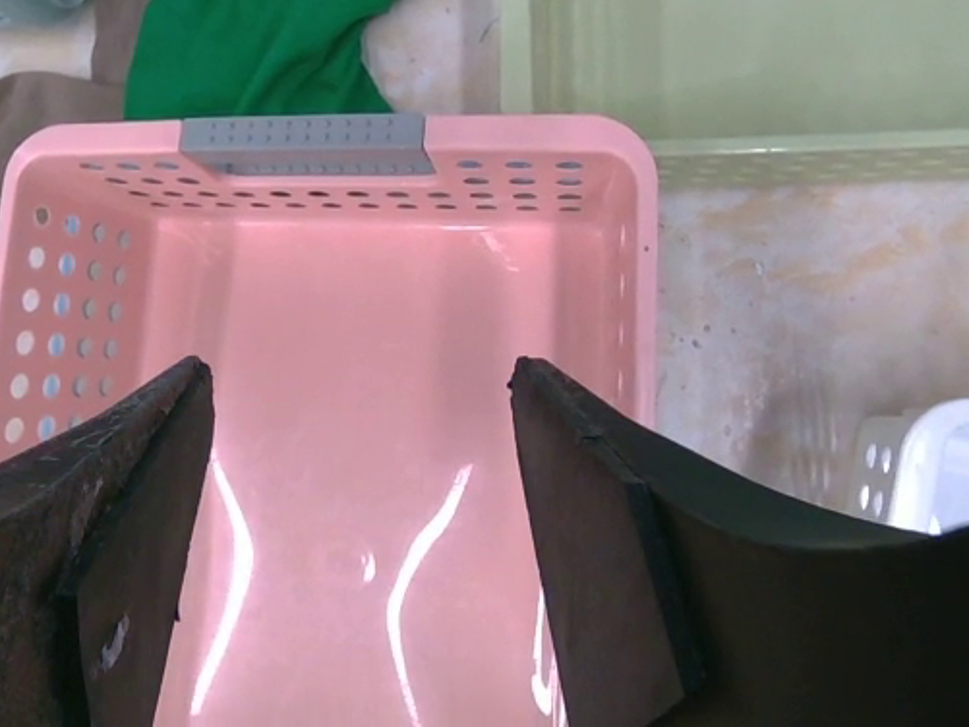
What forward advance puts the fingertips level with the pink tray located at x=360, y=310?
around 10.4 cm

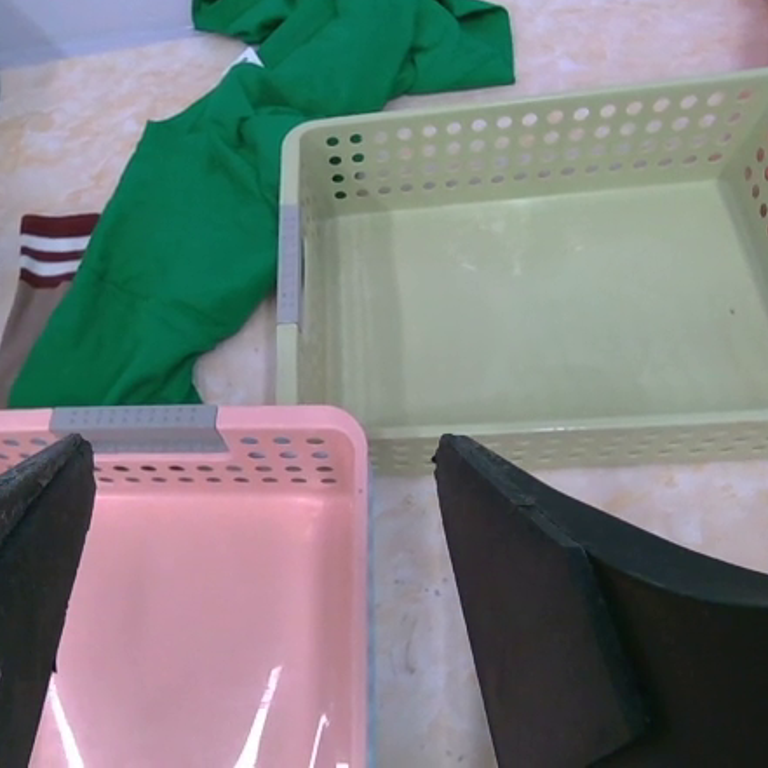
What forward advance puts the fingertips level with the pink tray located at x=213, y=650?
around 2.4 cm

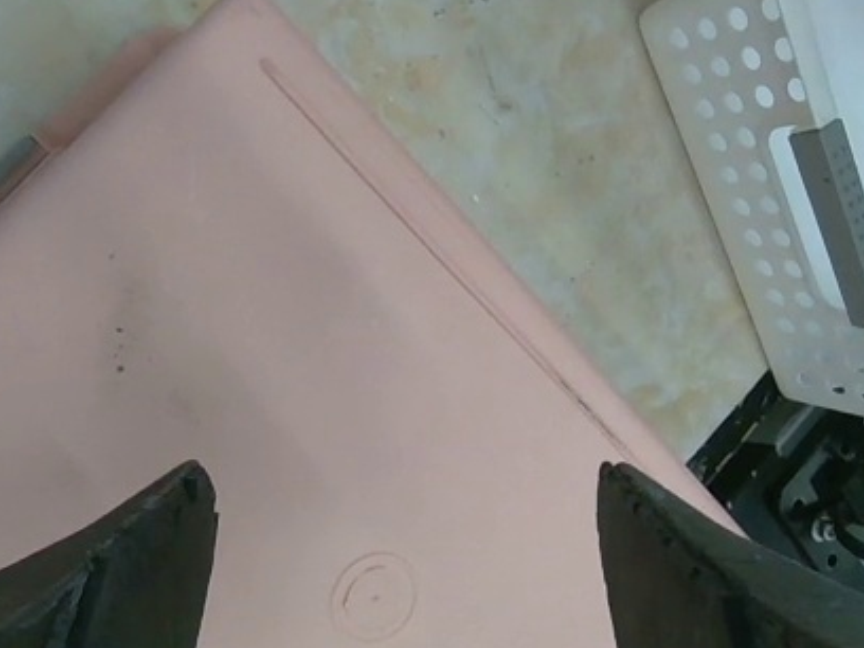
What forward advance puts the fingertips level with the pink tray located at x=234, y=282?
around 6.5 cm

